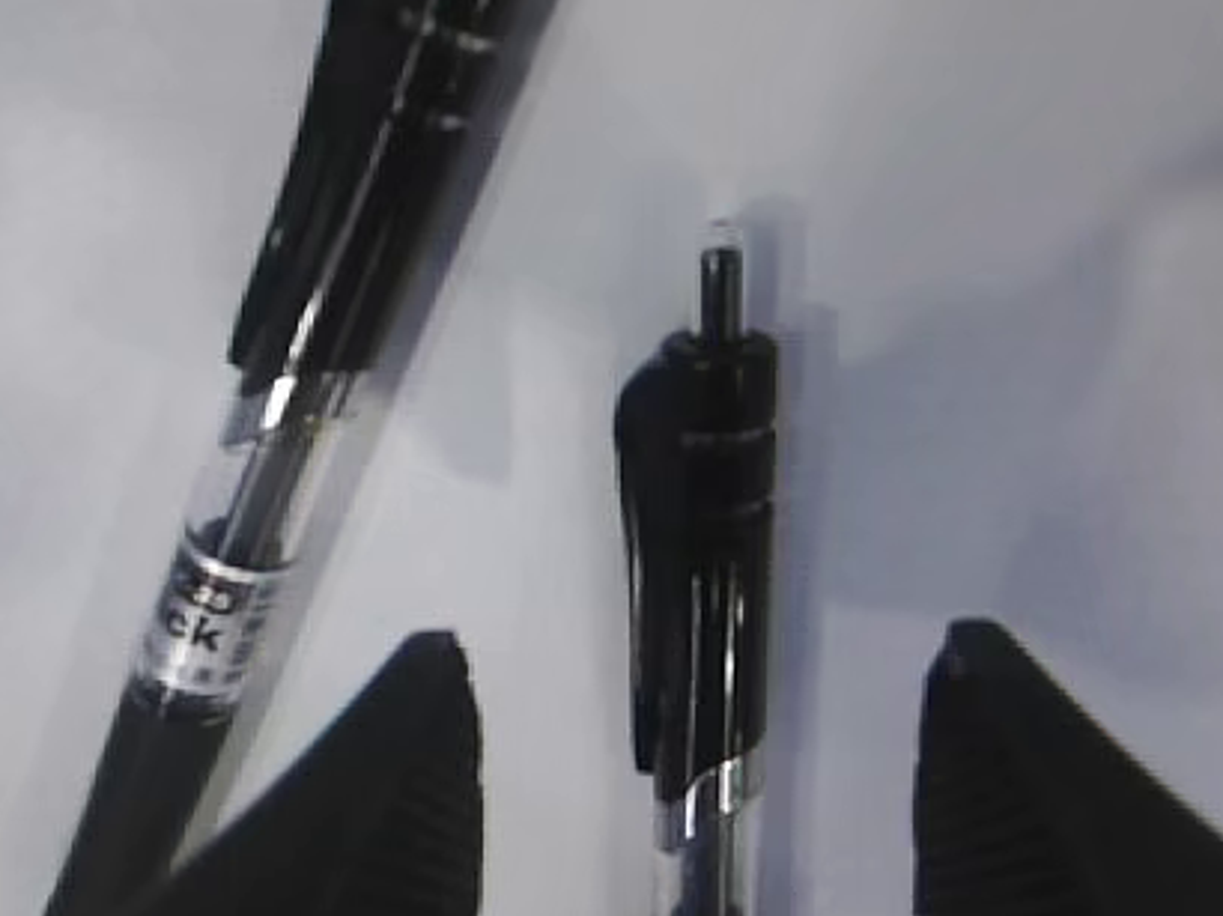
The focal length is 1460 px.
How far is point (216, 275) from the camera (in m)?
0.150
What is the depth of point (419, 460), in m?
0.153
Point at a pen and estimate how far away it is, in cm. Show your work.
Position in the image: (699, 404)
Edge pixels: (632, 678), (766, 682)
Apparent size = sqrt((766 - 632)^2 + (682 - 678)^2) = 134 px
True size ≈ 1.4 cm
Distance from the camera = focal length * true size / apparent size = 1460 * 1.4 / 134 = 15.3 cm
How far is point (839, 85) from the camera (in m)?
0.138
